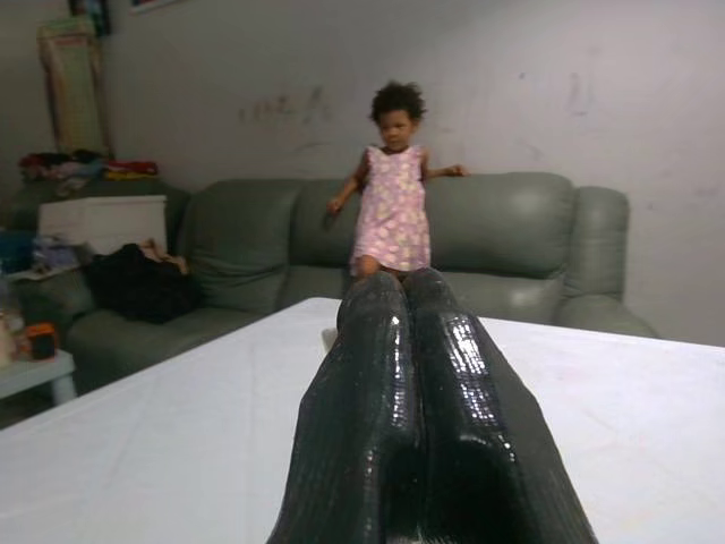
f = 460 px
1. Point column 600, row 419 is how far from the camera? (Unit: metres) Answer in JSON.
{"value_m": 0.450}
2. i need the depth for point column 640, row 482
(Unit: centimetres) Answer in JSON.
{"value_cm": 36.1}
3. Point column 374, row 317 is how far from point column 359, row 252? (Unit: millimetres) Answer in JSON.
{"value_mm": 1431}
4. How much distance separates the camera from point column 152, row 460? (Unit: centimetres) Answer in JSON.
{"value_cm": 38.9}
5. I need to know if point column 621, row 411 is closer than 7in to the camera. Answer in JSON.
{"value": false}
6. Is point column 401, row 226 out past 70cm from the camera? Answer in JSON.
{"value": true}
